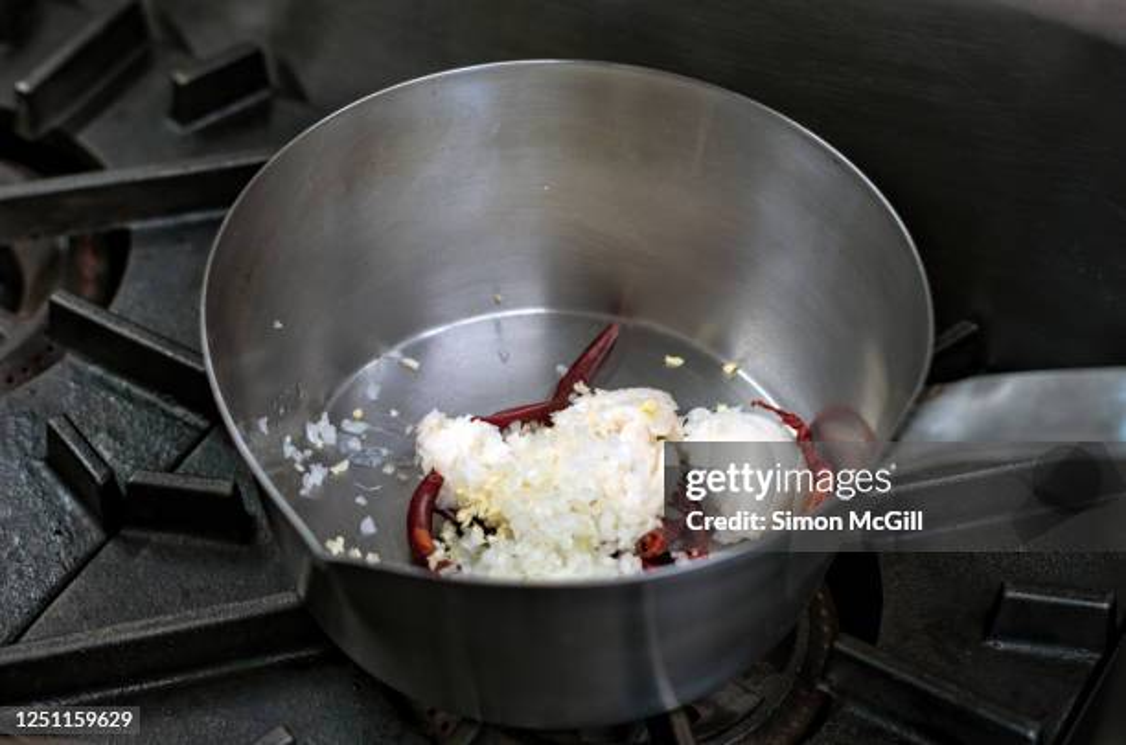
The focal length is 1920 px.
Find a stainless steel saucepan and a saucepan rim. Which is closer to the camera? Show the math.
Stainless steel saucepan: at (517, 298), depth ≈ 65.0 cm
Saucepan rim: at (536, 584), depth ≈ 44.8 cm
Depths: 44.8 < 65.0
Answer: saucepan rim
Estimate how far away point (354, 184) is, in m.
0.605
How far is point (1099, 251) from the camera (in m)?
0.583
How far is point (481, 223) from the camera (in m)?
0.639
